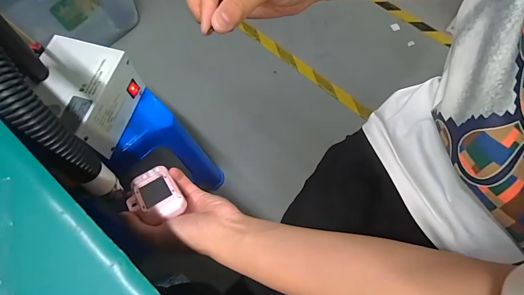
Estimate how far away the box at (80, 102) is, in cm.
52.5
